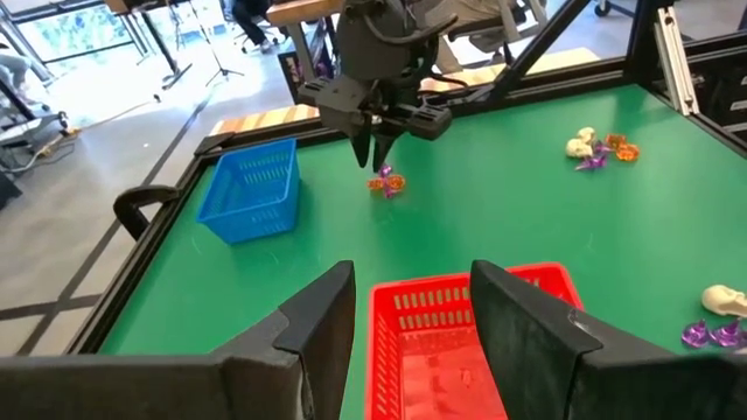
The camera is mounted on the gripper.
What lateral offset do the fingertips have to make up to be aligned with the red tray located at (428, 379)? In millimetres, please. 32 millimeters right
Relative to the hand, does the purple trinket located at (696, 336) fall on the left or right? right
How much reach is still needed along the approach axis to get level with the red tray located at (428, 379)? In millimetres, please. 148 millimeters
How far must the jaws travel forward to reach the level of the purple trinket located at (696, 336)? In millimetres, please. 136 millimeters
Measure how far the red tray located at (428, 379) sits above or below the gripper's centerline in the wrist view. In millimetres, please. 179 millimeters down
